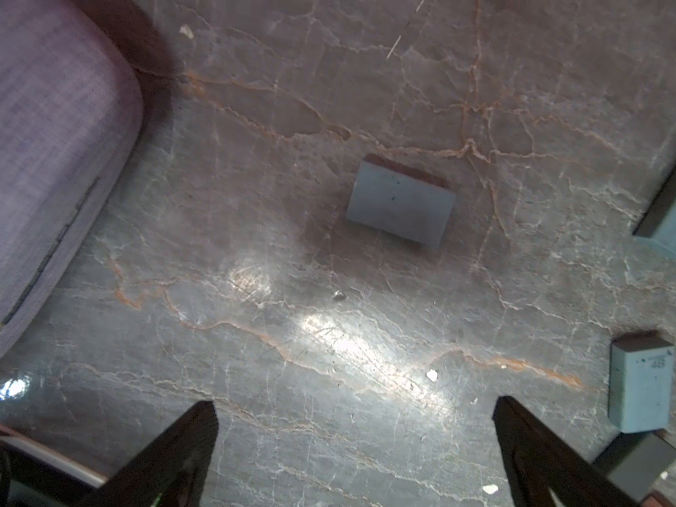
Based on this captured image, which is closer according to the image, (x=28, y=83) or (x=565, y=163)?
(x=28, y=83)

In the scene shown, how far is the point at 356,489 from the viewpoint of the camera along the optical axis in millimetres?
167

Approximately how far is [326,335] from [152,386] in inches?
3.83

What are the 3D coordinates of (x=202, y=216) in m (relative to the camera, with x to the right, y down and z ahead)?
(-0.064, -0.016, 0.139)

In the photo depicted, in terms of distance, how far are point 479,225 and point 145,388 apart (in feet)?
0.625

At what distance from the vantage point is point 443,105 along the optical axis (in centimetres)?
12.4

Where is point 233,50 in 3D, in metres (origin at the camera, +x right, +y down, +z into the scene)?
(-0.044, -0.081, 0.124)

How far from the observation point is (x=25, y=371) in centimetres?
16.0

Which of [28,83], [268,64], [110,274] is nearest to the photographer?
[28,83]

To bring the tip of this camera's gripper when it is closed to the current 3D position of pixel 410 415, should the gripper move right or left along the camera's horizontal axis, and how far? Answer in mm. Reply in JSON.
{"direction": "right", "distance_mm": 34}

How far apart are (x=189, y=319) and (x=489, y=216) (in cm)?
15.6

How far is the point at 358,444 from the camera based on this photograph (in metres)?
0.160

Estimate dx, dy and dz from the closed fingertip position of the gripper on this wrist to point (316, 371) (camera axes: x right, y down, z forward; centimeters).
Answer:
(-1.7, 0.9, 5.7)

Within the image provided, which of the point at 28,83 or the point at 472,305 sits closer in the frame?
the point at 28,83

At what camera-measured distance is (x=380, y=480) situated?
0.540ft

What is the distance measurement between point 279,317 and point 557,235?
14.2 centimetres

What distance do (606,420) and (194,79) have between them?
267mm

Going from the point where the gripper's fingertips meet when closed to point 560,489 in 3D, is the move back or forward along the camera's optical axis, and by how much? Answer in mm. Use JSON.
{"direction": "back", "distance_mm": 32}

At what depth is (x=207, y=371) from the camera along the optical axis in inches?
6.12

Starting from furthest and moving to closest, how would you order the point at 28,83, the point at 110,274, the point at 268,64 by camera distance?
1. the point at 110,274
2. the point at 268,64
3. the point at 28,83

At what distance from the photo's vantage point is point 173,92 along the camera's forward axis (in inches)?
5.07

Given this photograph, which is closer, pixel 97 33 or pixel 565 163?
pixel 97 33

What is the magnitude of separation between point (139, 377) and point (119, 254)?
0.063 meters

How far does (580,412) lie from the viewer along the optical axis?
0.151 metres

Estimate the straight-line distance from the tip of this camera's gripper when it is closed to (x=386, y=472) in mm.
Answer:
99

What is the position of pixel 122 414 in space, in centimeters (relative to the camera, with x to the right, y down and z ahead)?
(-11.7, 8.2, 16.3)

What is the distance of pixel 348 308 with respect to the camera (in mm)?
145
